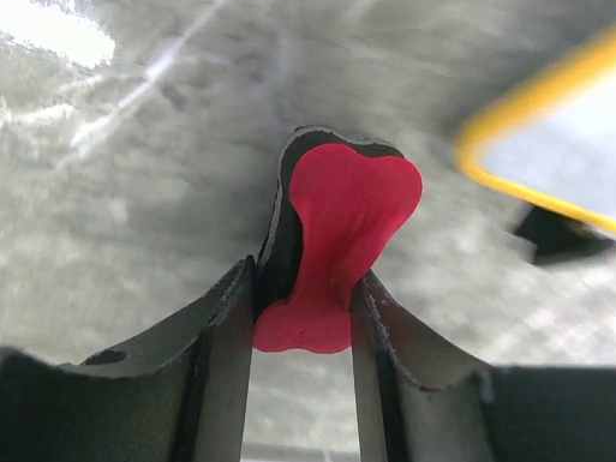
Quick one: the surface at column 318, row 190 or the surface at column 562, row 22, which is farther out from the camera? The surface at column 562, row 22
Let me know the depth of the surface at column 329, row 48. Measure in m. 0.135 m
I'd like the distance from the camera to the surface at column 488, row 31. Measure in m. 0.142 m
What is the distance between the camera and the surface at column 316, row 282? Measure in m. 0.137 m
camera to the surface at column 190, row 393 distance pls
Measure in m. 0.078 m
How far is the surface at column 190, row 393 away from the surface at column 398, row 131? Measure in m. 0.109 m
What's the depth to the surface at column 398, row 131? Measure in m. 0.154 m
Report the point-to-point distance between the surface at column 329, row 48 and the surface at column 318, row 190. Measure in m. 0.045 m
